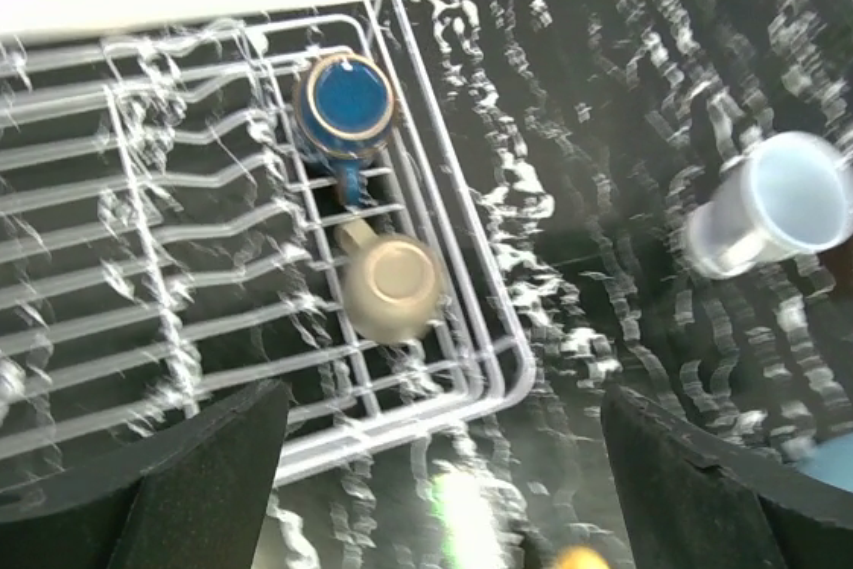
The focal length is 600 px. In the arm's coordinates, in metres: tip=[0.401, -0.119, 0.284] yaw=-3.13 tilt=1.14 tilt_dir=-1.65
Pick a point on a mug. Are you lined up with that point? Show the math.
Mug: at (344, 99)
Going straight down, the gripper lands at: (367, 456)
Gap right in the picture ~ -0.032 m
Gap up in the picture ~ 0.198 m
Picture right, in the arm's axes = (cos(yaw), sin(yaw)) = (cos(-3.13), sin(-3.13)) = (-1.000, -0.012)
Picture up, in the arm's axes = (-sin(yaw), cos(yaw)) = (0.012, -1.000)
Move = gap right * picture right + gap up * picture up = -0.032 * (-1.000, -0.012) + 0.198 * (0.012, -1.000) = (0.034, -0.198) m
Goal = tip + move = (0.401, -0.119) + (0.034, -0.198) = (0.435, -0.317) m
Distance to move = sqrt(0.034**2 + (-0.198)**2) = 0.201 m
Lined up (within 0.02 m)? 0.201 >= 0.02, so no
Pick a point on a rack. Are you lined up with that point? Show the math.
Rack: at (154, 263)
Going straight down, the gripper lands at: (367, 456)
Gap right in the picture ~ -0.154 m
Gap up in the picture ~ 0.125 m
Picture right, in the arm's axes = (cos(yaw), sin(yaw)) = (cos(-3.13), sin(-3.13)) = (-1.000, -0.012)
Picture up, in the arm's axes = (-sin(yaw), cos(yaw)) = (0.012, -1.000)
Move = gap right * picture right + gap up * picture up = -0.154 * (-1.000, -0.012) + 0.125 * (0.012, -1.000) = (0.155, -0.123) m
Goal = tip + move = (0.401, -0.119) + (0.155, -0.123) = (0.556, -0.242) m
Distance to move = sqrt(0.155**2 + (-0.123)**2) = 0.198 m
Lined up (within 0.02 m)? 0.198 >= 0.02, so no
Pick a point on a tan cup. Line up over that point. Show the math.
Tan cup: at (394, 279)
Going straight down, the gripper lands at: (367, 456)
Gap right in the picture ~ 0.005 m
Gap up in the picture ~ 0.100 m
Picture right, in the arm's axes = (cos(yaw), sin(yaw)) = (cos(-3.13), sin(-3.13)) = (-1.000, -0.012)
Picture up, in the arm's axes = (-sin(yaw), cos(yaw)) = (0.012, -1.000)
Move = gap right * picture right + gap up * picture up = 0.005 * (-1.000, -0.012) + 0.100 * (0.012, -1.000) = (-0.004, -0.100) m
Goal = tip + move = (0.401, -0.119) + (-0.004, -0.100) = (0.397, -0.219) m
Distance to move = sqrt((-0.004)**2 + (-0.100)**2) = 0.100 m
Lined up to begin with (within 0.02 m)? 0.100 >= 0.02, so no
